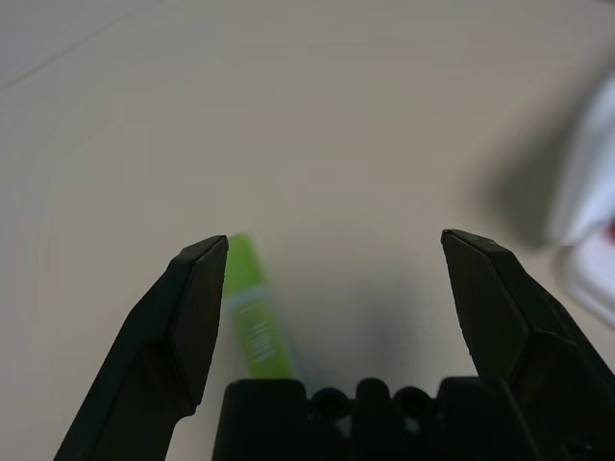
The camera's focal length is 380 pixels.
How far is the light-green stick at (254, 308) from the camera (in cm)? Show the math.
Actual size ≈ 2.1 cm
Edges: (231, 316), (271, 304)
Size in pixels = √((271 − 231)² + (316 − 304)²) = 42 px
Depth = focal length × actual size ÷ size in pixels = 380 × 2.1 ÷ 42 = 19.0 cm
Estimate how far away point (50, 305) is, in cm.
21.0
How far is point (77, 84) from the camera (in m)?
0.300
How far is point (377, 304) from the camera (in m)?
0.195
